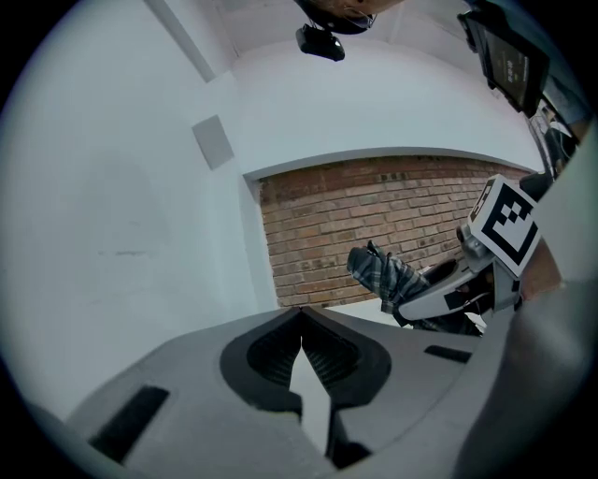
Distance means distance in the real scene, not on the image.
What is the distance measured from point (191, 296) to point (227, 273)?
192 mm

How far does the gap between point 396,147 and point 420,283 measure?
0.781 meters

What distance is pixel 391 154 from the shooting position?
0.646 m

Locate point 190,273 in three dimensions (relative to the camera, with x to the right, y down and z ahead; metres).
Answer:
(-0.383, 0.121, 0.414)

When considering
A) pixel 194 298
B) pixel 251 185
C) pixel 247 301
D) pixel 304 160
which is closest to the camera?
pixel 194 298

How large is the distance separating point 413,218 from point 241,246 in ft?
3.030

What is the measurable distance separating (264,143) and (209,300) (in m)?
0.774

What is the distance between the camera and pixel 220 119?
1.530ft

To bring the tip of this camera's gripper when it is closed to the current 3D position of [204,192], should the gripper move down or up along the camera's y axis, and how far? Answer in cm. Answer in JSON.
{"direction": "up", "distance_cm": 26.7}

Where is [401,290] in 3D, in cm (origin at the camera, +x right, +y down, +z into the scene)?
(12.4, 6.3, 14.5)

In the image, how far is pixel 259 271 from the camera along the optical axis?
0.645 m

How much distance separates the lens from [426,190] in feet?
2.212

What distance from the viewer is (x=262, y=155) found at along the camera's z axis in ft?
2.091

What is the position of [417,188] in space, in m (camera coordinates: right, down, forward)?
(0.714, -0.308, 0.683)

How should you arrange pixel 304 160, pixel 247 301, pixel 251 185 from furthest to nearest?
pixel 251 185, pixel 304 160, pixel 247 301

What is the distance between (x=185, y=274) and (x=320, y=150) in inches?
30.00

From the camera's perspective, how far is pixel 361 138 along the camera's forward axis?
588 mm

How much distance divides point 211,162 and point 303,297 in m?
0.855

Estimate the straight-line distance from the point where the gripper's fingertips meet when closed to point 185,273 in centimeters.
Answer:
49.1

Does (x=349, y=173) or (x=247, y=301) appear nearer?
(x=247, y=301)

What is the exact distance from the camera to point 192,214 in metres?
0.469

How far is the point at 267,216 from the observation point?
0.782m

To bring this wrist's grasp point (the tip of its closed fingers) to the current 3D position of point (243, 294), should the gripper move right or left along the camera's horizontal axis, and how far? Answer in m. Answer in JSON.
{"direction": "left", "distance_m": 0.251}

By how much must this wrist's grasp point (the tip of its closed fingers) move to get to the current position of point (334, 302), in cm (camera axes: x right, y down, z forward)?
(18.1, 29.5, 61.2)

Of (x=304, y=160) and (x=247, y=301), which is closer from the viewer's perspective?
(x=247, y=301)

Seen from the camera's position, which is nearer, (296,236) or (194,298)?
(194,298)

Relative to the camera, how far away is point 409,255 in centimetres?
67.7
